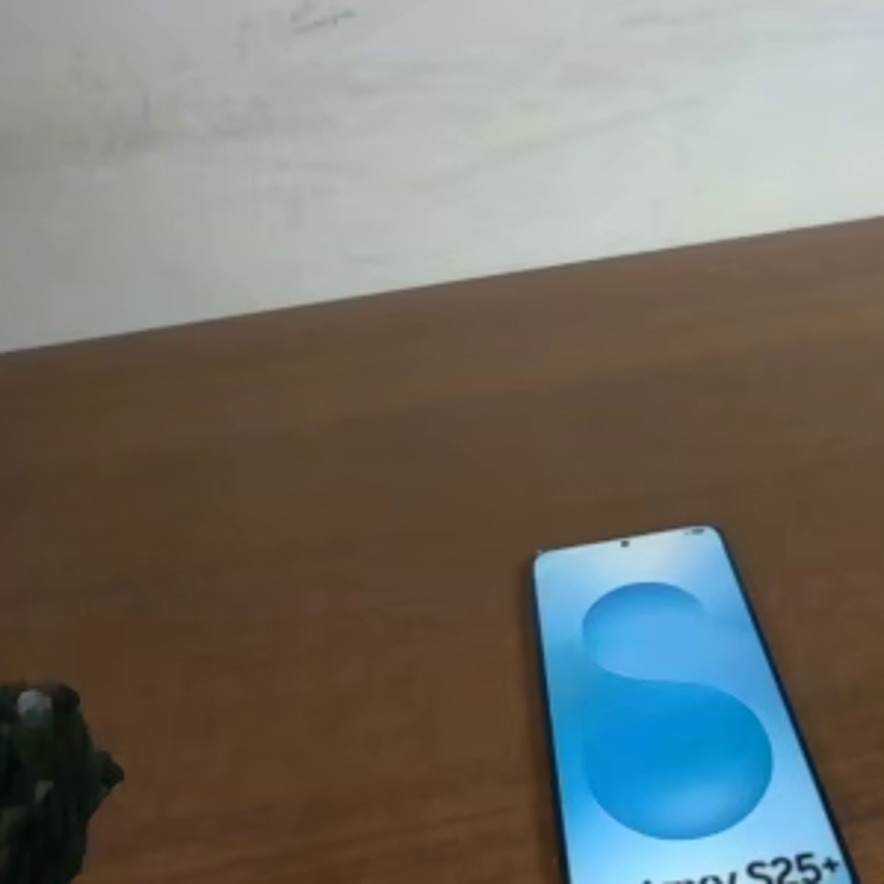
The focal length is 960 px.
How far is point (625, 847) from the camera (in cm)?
26.6
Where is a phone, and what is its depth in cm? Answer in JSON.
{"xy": [699, 829], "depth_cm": 26.8}
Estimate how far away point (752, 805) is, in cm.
27.2
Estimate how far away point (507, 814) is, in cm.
28.7
